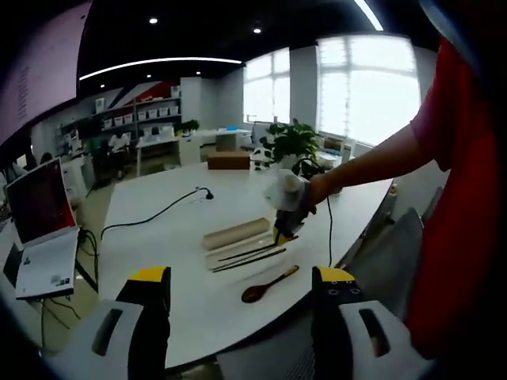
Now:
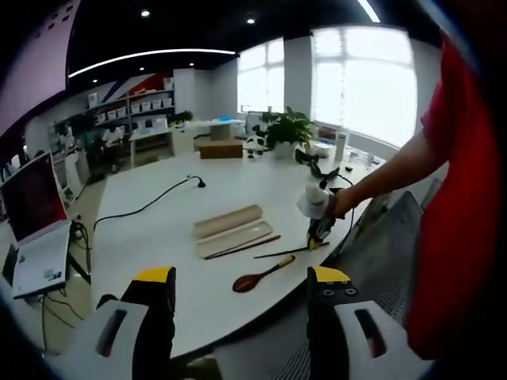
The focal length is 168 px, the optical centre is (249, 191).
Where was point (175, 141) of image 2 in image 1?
[181, 150]
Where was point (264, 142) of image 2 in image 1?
[271, 155]
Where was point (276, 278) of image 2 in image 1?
[281, 287]
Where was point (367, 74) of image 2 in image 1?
[371, 83]
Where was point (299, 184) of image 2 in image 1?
hidden
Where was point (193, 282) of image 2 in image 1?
[202, 292]
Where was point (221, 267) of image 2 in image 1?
[229, 278]
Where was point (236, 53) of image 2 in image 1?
[242, 62]
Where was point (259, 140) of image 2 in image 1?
[266, 152]
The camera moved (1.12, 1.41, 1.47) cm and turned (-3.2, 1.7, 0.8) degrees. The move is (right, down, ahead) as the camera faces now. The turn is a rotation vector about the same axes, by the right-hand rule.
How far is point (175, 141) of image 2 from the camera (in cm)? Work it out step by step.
Same point in image 1: (181, 150)
Lens distortion: too large to triangulate
Depth ≈ 289.3 cm
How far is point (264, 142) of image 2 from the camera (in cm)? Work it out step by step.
Same point in image 1: (271, 155)
Lens distortion: small
With the camera's turn undone = (271, 155) rotated by (3.2, -1.7, -0.8) degrees = (266, 145)
Disparity in y = 145 - 142 = 3 px, too small to triangulate
Depth ≈ 106.8 cm
